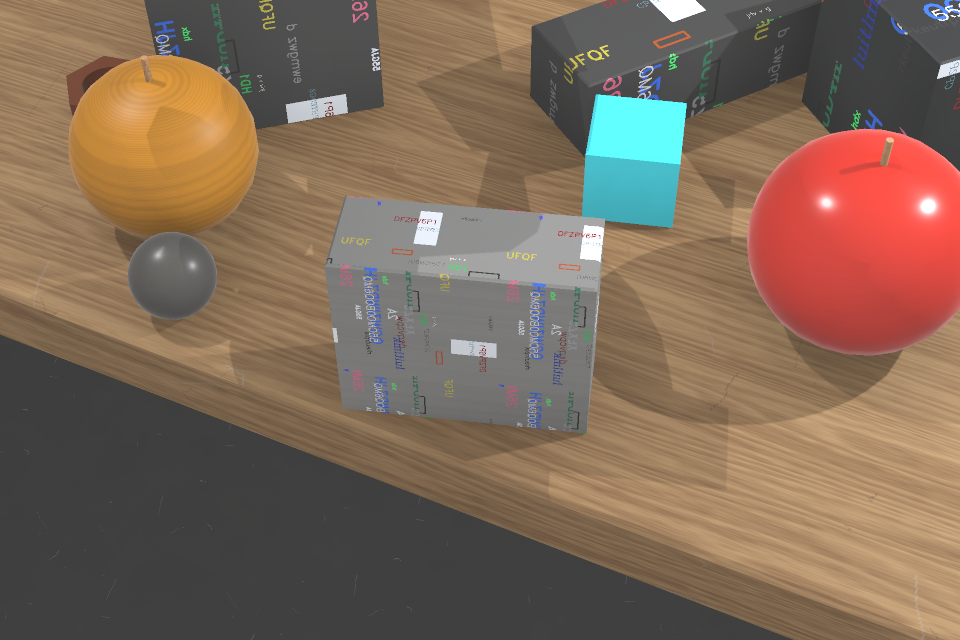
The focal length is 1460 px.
the ball at column 172, row 275 depth value: 50.4 centimetres
camera range to the box at column 465, row 312: 45.2 centimetres
closer to viewer pixel column 846, row 271 vs pixel column 645, row 70: pixel column 846, row 271
Euclidean distance the box at column 465, row 312 to the cube at column 633, row 160: 11.5 centimetres
pixel column 361, row 16 camera distance: 56.8 centimetres
